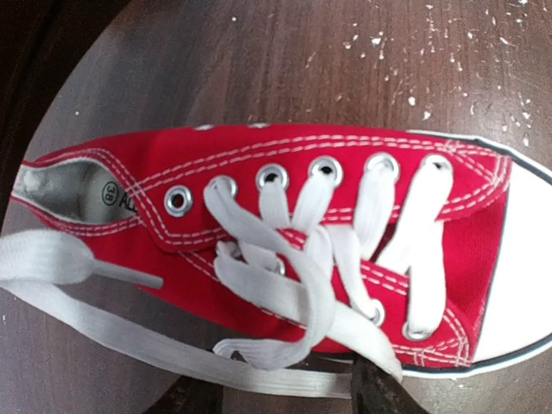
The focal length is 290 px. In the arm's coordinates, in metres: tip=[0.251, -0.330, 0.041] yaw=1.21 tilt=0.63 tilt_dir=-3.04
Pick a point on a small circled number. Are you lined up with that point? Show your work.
Small circled number: at (110, 189)
Spot straight below the gripper: (286, 366)
Gap right in the image ~ -0.058 m
Gap up in the image ~ 0.061 m
Image right, in the arm's axes = (cos(yaw), sin(yaw)) = (cos(1.21), sin(1.21)) = (0.353, 0.936)
Image up, in the arm's axes = (-sin(yaw), cos(yaw)) = (-0.936, 0.353)
Move = gap right * image right + gap up * image up = -0.058 * (0.353, 0.936) + 0.061 * (-0.936, 0.353) = (-0.078, -0.033) m
Goal = tip + move = (0.251, -0.330) + (-0.078, -0.033) = (0.173, -0.363) m
Distance to move = sqrt((-0.078)**2 + (-0.033)**2) = 0.085 m
Lined up (within 0.02 m)? 0.085 >= 0.02, so no
